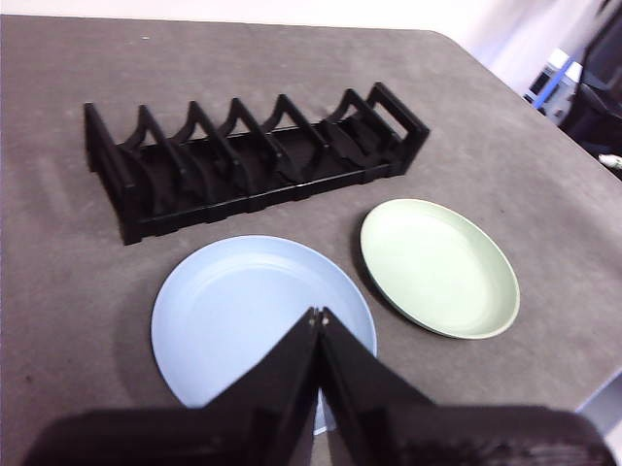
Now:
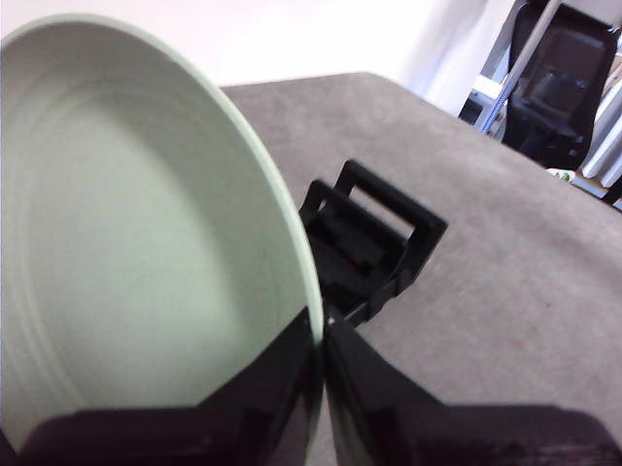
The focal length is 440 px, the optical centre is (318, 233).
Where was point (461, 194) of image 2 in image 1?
[472, 133]
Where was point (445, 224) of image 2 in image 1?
[428, 131]
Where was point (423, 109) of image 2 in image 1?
[472, 68]
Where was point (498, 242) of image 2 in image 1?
[485, 169]
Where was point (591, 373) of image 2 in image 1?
[511, 253]
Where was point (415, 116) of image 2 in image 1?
[462, 72]
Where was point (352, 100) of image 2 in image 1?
[411, 51]
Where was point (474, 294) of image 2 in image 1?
[447, 192]
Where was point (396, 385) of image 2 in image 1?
on the gripper
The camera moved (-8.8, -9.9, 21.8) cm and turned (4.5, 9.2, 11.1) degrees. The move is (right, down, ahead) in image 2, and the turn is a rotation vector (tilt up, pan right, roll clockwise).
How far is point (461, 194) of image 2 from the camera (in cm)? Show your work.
Match in image 1: (472, 133)
Lens distortion: small
Corrected for the turn = (472, 133) rotated by (-4.5, -9.2, -11.1) degrees = (378, 152)
Parallax in x = 378 - 461 = -83 px
Pixels from centre = 378 - 318 = 60 px
Depth = (focal length × move right - pixels from centre × move ahead) / parallax = (440 × (-8.8) - 60 × 21.8) / (-83) = (-3872 - 1308) / (-83) = -5180 / (-83) = 62.4 cm
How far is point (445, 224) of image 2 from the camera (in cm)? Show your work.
Match in image 1: (428, 131)
Lens distortion: small
Corrected for the turn = (428, 131) rotated by (-4.5, -9.2, -11.1) degrees = (337, 157)
Parallax in x = 337 - 445 = -108 px
Pixels from centre = 337 - 318 = 19 px
Depth = (focal length × move right - pixels from centre × move ahead) / parallax = (440 × (-8.8) - 19 × 21.8) / (-108) = (-3872 - 414.2) / (-108) = -4286.2 / (-108) = 39.7 cm
